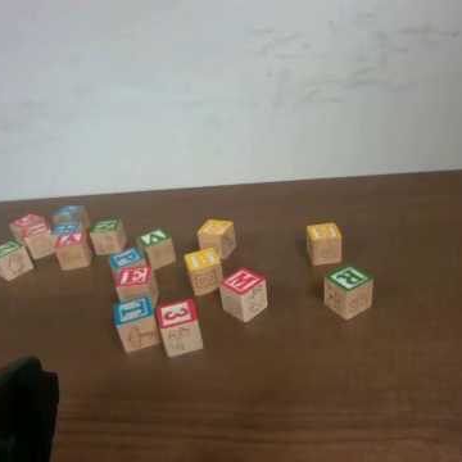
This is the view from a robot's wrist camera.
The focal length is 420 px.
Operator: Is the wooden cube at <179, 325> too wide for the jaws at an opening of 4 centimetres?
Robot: no
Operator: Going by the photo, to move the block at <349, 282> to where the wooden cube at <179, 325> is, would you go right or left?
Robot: left
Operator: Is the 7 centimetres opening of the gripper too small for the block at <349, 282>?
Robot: no
